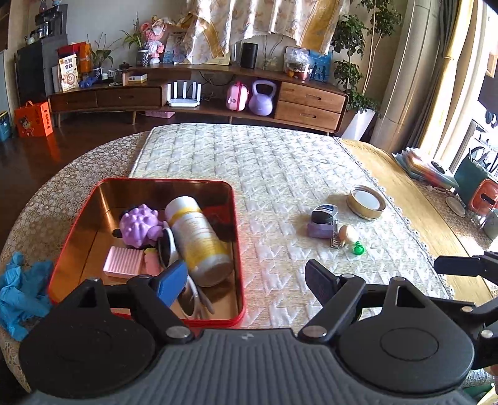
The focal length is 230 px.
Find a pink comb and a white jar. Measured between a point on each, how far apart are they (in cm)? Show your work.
Pink comb: at (123, 262), depth ≈ 23.6 cm
White jar: at (203, 252), depth ≈ 22.2 cm
Difference in the image plane ≈ 10.0 cm
Depth difference = 23.6 - 22.2 = 1.4 cm
Distance = sqrt(difference in the image plane^2 + depth difference^2) = sqrt(10.0^2 + 1.4^2) = 10.1 cm
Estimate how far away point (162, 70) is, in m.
1.424
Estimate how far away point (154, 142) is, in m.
0.462
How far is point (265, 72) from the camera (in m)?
1.539
